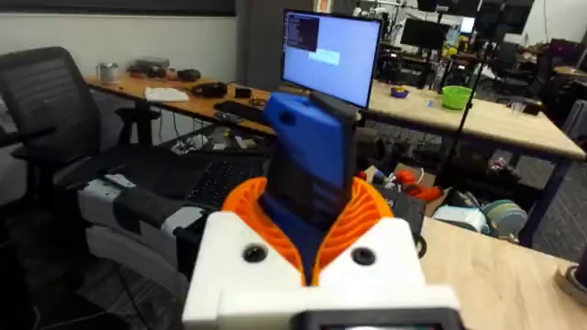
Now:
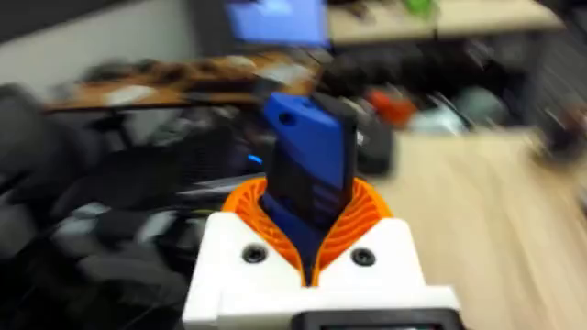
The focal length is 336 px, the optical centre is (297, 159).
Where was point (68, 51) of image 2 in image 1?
[124, 40]
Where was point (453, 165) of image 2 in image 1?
[474, 261]
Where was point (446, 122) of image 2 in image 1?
[472, 218]
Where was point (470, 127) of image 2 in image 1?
[492, 230]
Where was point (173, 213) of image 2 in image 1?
[200, 210]
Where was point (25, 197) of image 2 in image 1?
[33, 155]
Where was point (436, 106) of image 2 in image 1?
[461, 199]
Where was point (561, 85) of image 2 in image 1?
[571, 222]
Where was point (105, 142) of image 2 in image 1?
[127, 132]
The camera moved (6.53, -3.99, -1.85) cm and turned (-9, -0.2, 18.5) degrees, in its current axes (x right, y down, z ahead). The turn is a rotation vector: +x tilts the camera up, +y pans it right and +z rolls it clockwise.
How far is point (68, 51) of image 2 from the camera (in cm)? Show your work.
In image 1: (124, 40)
Lens distortion: small
With the camera's turn undone = (124, 40) rotated by (9, 0.2, -18.5) degrees = (77, 44)
Shift in x = 77 - 68 = 9 px, too small to triangulate
Depth ≈ 205.1 cm
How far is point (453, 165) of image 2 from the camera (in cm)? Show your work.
In image 1: (474, 261)
Lens distortion: small
With the camera's turn undone = (474, 261) rotated by (9, 0.2, -18.5) degrees = (486, 147)
Shift in x = 486 - 453 = 33 px
Pixels from centre = 486 - 297 = 189 px
Depth = (focal length × move right - pixels from centre × move ahead) / shift = (336 × 6.53 - 189 × (-1.85)) / 33 = (2194.08 - (-349.65)) / 33 = 2543.73 / 33 = 77.1 cm
